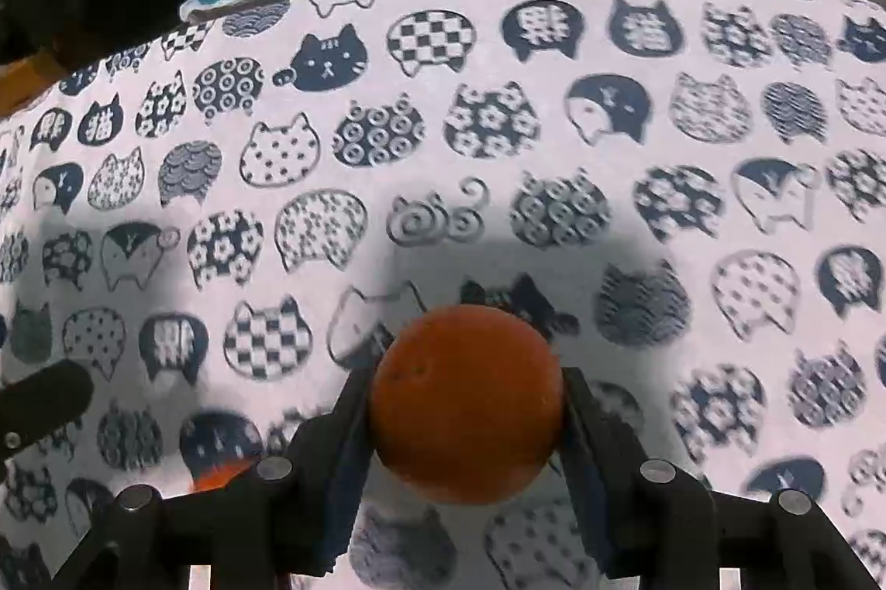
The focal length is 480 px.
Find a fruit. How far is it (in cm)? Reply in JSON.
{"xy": [466, 397], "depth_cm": 8.8}
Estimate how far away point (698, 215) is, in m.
0.184
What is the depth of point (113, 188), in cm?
20.6
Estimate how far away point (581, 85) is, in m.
0.200
